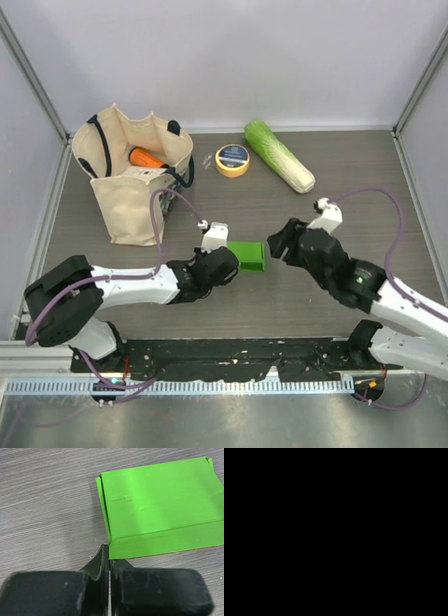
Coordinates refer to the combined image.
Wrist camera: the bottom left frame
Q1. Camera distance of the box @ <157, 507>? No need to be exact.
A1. 13cm

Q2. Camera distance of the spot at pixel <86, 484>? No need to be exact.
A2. 17cm

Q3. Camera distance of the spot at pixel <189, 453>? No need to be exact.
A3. 17cm

